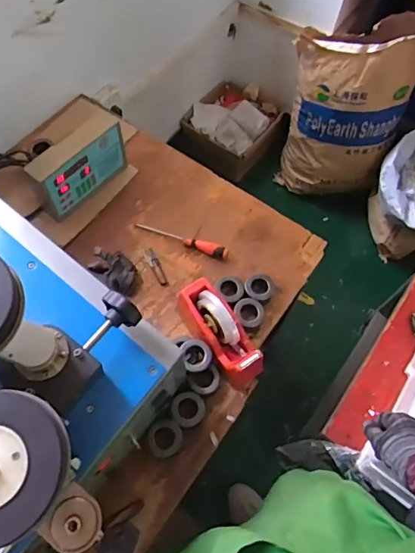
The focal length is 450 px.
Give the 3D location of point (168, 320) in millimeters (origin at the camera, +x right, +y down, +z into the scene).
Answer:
(-83, 87, 934)

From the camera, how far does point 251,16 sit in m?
1.583

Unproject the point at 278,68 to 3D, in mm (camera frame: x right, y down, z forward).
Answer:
(269, -806, 1689)

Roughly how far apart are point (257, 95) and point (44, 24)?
104.8cm

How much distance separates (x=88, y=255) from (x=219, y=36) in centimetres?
118.2

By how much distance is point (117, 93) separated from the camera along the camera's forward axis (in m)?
1.273

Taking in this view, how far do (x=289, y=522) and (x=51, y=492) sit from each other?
0.344 metres

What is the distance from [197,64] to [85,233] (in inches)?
44.33

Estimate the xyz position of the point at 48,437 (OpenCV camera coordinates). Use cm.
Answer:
(-15.4, 15.3, 44.1)

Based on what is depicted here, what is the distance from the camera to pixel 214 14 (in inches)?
63.91

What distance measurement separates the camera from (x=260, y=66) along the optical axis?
5.623 feet

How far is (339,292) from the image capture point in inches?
64.22

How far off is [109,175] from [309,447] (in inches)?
28.06

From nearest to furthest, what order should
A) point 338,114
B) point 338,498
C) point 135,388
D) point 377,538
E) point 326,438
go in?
point 377,538, point 338,498, point 135,388, point 326,438, point 338,114

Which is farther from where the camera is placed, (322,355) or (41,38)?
(322,355)

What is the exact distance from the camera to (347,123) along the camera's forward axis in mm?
1473

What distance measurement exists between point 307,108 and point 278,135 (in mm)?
220

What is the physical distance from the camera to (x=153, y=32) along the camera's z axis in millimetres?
1279

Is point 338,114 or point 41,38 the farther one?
point 338,114

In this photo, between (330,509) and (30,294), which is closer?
(330,509)

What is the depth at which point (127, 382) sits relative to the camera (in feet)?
2.274

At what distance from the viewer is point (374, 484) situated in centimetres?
78.4

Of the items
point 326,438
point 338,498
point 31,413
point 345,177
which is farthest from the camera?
point 345,177
